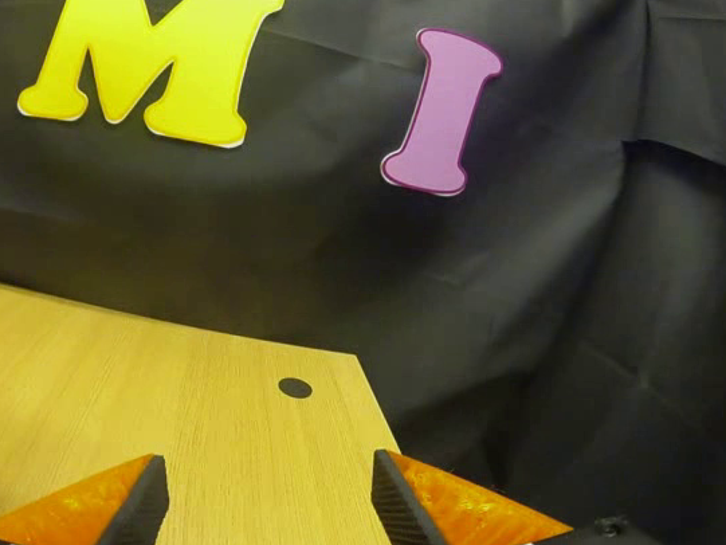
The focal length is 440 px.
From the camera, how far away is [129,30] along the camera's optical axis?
0.46 meters

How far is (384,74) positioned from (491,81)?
200 mm

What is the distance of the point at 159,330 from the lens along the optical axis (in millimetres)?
679

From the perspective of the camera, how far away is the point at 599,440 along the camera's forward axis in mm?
705

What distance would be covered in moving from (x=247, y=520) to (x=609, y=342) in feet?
2.42

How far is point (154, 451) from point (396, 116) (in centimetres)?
63.0

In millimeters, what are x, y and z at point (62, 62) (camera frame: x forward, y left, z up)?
(448, 427, 366)

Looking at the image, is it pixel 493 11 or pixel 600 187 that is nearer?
pixel 493 11

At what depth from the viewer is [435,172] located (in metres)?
0.68

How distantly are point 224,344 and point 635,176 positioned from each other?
90.9 cm

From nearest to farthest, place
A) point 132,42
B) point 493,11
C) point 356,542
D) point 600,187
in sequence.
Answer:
point 356,542 < point 132,42 < point 493,11 < point 600,187

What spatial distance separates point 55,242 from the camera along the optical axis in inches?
22.21

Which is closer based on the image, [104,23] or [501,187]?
[104,23]

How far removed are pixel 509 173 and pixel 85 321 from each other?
79.7cm

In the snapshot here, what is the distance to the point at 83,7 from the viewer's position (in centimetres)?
42.3

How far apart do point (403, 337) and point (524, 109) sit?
53.1cm

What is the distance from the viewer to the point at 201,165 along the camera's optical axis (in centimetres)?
57.7

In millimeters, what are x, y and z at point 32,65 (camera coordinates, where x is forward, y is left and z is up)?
(432, 480, 370)

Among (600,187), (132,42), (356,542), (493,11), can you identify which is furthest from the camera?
(600,187)

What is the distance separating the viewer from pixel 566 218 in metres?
0.79

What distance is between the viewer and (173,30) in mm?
482

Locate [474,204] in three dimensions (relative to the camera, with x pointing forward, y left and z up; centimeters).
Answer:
(72.9, -19.9, 13.2)
